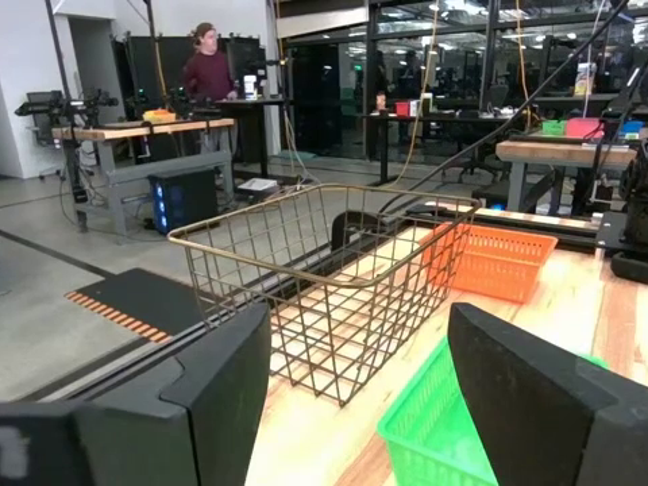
Taking 2 m as the threshold, is pixel [4, 87] beyond it from the camera? Reply YES or NO.
YES
how much further back is pixel [400, 24] compared to pixel [111, 315]
1.93 m
I need to know: is pixel [509, 250] nearer the camera than pixel [165, 122] is? Reply YES or NO.
YES
